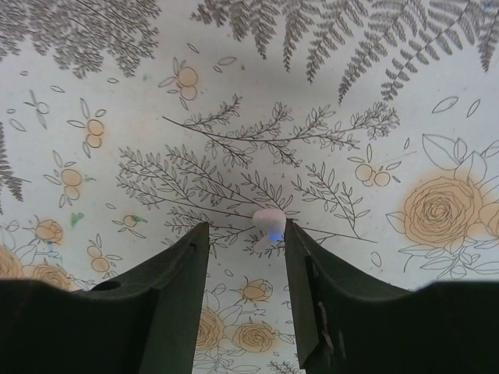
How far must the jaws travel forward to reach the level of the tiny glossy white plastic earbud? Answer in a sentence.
Ignoring sideways offset, the tiny glossy white plastic earbud is ahead of the fingertips along the tool axis by 20 millimeters.
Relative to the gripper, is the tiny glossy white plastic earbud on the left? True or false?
False.
